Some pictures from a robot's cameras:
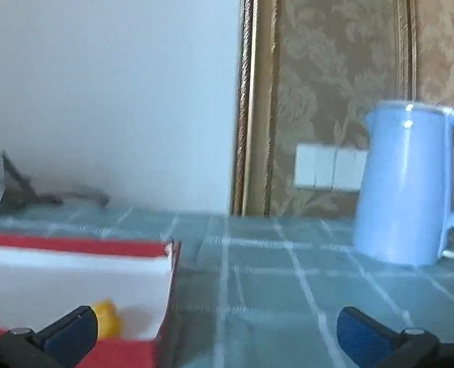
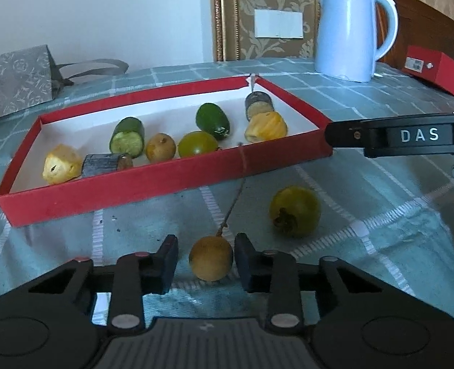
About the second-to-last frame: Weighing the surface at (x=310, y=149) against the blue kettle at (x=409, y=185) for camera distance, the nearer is the blue kettle at (x=409, y=185).
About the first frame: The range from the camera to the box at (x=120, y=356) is 7.8 in.
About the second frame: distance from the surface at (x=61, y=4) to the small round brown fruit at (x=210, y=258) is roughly 32.1 in
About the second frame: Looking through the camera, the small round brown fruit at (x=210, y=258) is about 5.2 in away.
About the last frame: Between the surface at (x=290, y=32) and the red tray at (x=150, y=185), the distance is 30.5 in.
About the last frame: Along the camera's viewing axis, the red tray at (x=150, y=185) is 7.9 in out.
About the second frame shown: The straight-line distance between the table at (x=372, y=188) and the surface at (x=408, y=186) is 1.9 in.
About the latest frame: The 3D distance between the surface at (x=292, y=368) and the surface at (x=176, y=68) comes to 25.1 in.
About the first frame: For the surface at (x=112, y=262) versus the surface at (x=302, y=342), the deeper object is the surface at (x=112, y=262).
